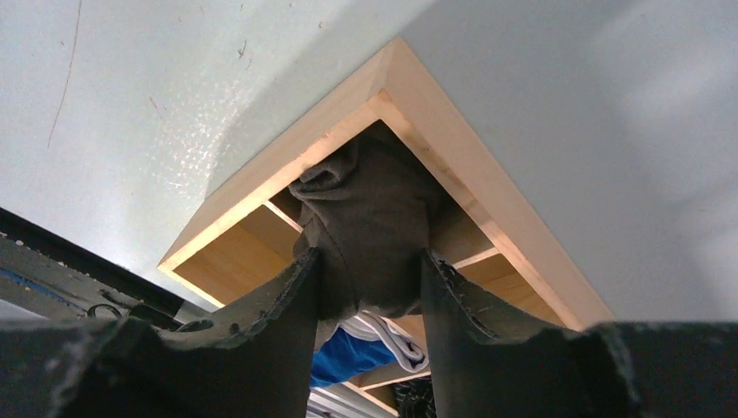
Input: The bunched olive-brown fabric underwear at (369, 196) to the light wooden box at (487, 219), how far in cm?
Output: 4.4 cm
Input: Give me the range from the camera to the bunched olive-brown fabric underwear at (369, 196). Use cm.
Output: 13.8 cm
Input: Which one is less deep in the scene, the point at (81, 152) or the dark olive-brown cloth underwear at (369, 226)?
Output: the dark olive-brown cloth underwear at (369, 226)
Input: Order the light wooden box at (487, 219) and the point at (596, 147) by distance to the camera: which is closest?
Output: the light wooden box at (487, 219)
